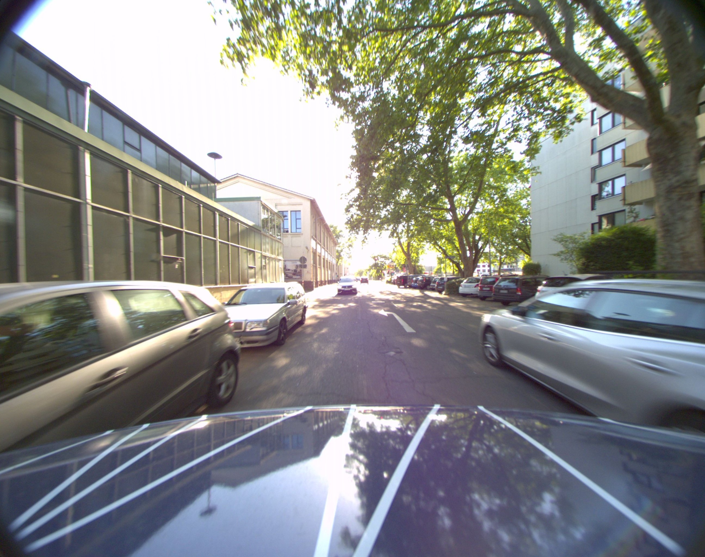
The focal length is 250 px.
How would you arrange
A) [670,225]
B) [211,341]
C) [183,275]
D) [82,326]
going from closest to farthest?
1. [82,326]
2. [211,341]
3. [670,225]
4. [183,275]

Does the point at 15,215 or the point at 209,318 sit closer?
the point at 209,318

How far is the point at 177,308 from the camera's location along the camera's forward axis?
2760mm

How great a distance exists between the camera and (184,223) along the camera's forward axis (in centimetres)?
842

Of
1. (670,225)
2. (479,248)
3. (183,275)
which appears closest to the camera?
(670,225)

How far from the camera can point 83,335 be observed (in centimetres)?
173

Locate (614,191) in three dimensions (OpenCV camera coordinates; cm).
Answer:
(2122, -730, 2015)

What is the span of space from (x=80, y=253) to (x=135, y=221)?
65.7 inches

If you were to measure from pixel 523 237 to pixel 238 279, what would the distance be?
56.0 metres

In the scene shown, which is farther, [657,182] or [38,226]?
[657,182]

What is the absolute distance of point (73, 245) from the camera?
16.7 feet

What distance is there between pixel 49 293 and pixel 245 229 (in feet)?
29.2

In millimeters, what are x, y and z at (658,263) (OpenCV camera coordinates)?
(7807, -442, 6340)

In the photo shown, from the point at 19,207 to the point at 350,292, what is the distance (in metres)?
18.8

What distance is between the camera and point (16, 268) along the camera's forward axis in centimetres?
421

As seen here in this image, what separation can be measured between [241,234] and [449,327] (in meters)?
10.6

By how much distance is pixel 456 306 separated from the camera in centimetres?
1254

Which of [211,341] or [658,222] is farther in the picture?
[658,222]

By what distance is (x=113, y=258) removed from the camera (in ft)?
19.3

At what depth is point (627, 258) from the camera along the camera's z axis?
1282 centimetres

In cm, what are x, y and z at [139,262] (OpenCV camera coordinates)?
(-573, -51, 663)

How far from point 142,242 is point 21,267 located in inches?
101

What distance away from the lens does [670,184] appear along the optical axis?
6.10m
